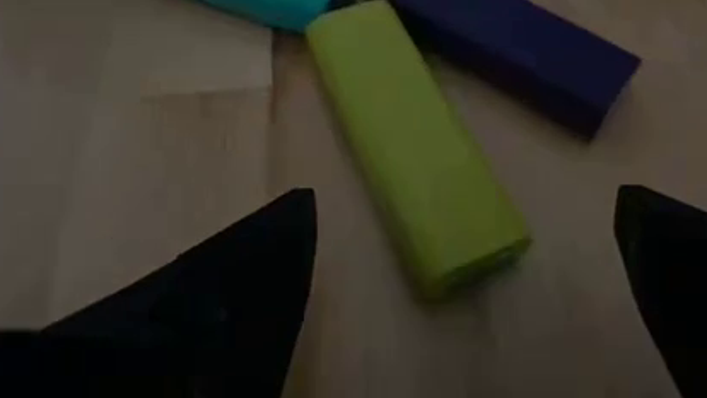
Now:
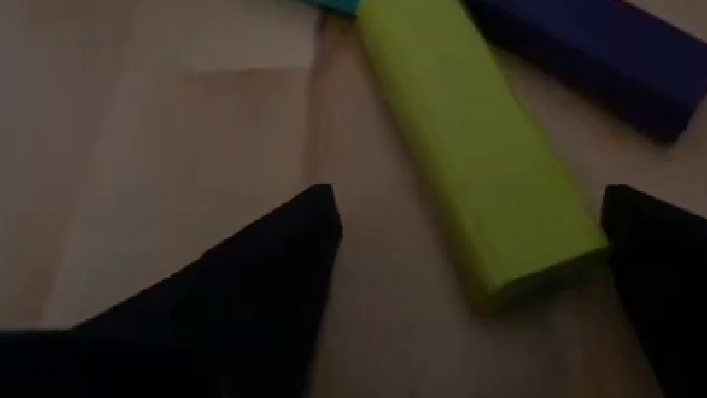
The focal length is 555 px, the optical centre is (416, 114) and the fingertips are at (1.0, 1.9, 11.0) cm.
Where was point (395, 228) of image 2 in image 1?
[349, 230]
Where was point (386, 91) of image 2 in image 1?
[338, 108]
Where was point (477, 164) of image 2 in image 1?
[412, 173]
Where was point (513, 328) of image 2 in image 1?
[451, 312]
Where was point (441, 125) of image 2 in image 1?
[381, 140]
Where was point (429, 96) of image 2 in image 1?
[370, 114]
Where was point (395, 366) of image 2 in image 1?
[351, 352]
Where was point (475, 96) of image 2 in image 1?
[410, 111]
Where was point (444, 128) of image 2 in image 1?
[384, 143]
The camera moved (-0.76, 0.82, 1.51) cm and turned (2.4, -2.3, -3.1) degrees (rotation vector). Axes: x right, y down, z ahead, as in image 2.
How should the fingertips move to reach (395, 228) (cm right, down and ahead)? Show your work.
In image 1: (349, 230)
Lens distortion: small
With the camera's turn undone = (349, 230) rotated by (-2.4, 2.3, 3.1) degrees = (364, 251)
Shift in x = 364 - 395 = -31 px
Pixels from centre = 364 - 416 = -52 px
Depth = (focal length * move right - pixels from centre * move ahead) / shift = (555 * (-0.76) - (-52) * 1.51) / (-31) = (-421.8 - (-78.52)) / (-31) = -343.28 / (-31) = 11.1 cm
Right of the camera = (x - centre x) * depth / focal length = (395 - 416) * 11.1 / 555 = -0.4 cm
Down from the camera = (y - centre y) * depth / focal length = (228 - 114) * 11.1 / 555 = 2.3 cm
Offset = (right, down, depth) - fingertips = (-0.4, 2.3, 11.1) - (1.0, 1.9, 11.0) = (-1.4, 0.4, 0.1) cm
Between the fingers? yes
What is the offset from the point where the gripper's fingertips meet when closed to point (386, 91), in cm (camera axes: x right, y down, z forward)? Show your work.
In image 1: (338, 108)
Lens distortion: small
With the camera's turn undone = (338, 108) rotated by (-2.4, 2.3, 3.1) degrees = (360, 128)
Shift in y = 128 - 91 = 37 px
Pixels from centre = 128 - 114 = 14 px
Depth = (focal length * move down - pixels from centre * move ahead) / shift = (555 * 0.82 - 14 * 1.51) / 37 = (455.1 - 21.14) / 37 = 433.96 / 37 = 11.7 cm
Right of the camera = (x - centre x) * depth / focal length = (386 - 416) * 11.7 / 555 = -0.6 cm
Down from the camera = (y - centre y) * depth / focal length = (91 - 114) * 11.7 / 555 = -0.5 cm
Offset = (right, down, depth) - fingertips = (-0.6, -0.5, 11.7) - (1.0, 1.9, 11.0) = (-1.6, -2.4, 0.7) cm
Between the fingers? no
